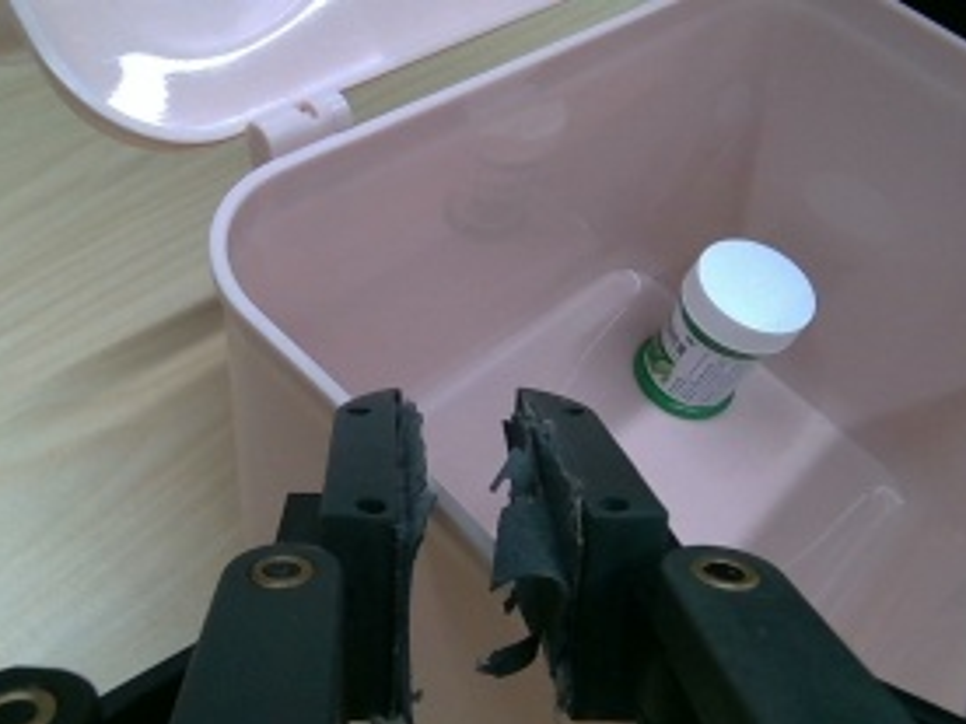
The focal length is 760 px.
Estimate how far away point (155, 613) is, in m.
0.217
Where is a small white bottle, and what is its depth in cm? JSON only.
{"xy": [747, 302], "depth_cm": 24.0}
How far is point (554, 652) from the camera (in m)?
0.083
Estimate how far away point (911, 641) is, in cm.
24.8
